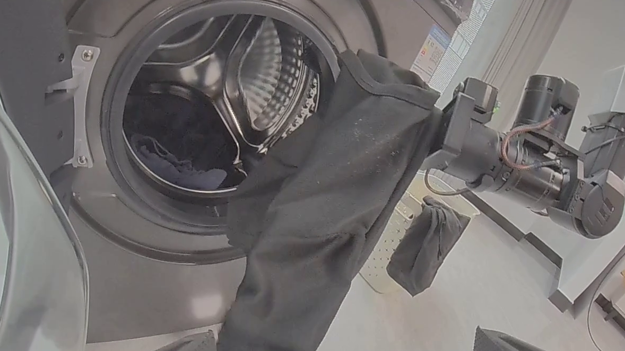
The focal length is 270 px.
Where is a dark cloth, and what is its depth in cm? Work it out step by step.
Position in the image: (440, 226)
Edges: (402, 287), (448, 206)
Size in the image = √((448 - 402)² + (287 - 206)²) = 93 px
Real size ≈ 26.4 cm
Depth = focal length × real size / size in the image = 270 × 26.4 / 93 = 76.6 cm
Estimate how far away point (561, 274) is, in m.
1.638
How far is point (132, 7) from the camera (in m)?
0.182
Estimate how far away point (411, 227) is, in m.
0.744
